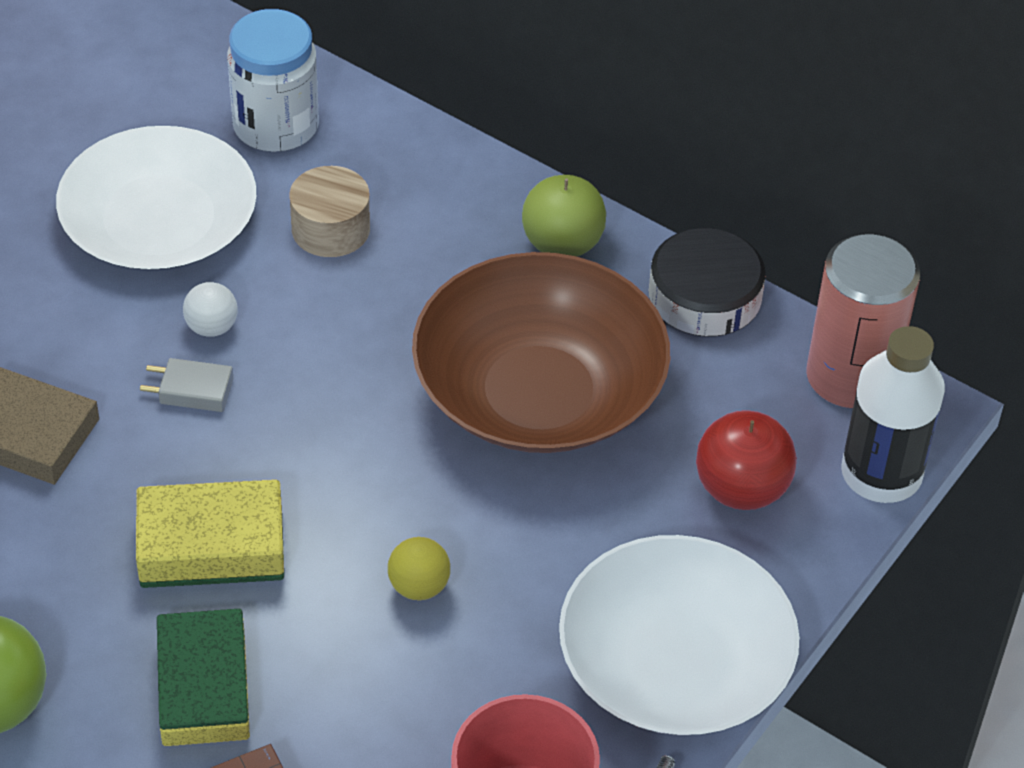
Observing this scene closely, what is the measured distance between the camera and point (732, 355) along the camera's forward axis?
1.85 meters

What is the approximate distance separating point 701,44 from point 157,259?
47.7 cm

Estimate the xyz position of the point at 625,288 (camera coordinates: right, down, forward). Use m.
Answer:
(0.083, -0.070, 1.831)

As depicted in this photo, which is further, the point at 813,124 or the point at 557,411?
the point at 813,124

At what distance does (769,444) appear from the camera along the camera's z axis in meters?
1.72

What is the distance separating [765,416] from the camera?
1739mm

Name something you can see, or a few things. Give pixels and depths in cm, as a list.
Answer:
- jar (273, 80): 191.1 cm
- bowl (541, 351): 184.3 cm

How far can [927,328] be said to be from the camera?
2078 millimetres

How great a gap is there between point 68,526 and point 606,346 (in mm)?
409

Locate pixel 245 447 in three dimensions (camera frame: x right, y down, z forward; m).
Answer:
(-0.189, 0.045, 1.783)

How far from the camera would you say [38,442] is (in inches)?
69.01

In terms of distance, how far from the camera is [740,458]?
171.4 cm

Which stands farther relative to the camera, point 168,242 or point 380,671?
point 168,242

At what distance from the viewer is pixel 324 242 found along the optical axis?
6.204 feet

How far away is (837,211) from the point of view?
2.05m

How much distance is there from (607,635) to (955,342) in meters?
0.53

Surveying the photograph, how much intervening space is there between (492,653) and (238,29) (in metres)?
0.55
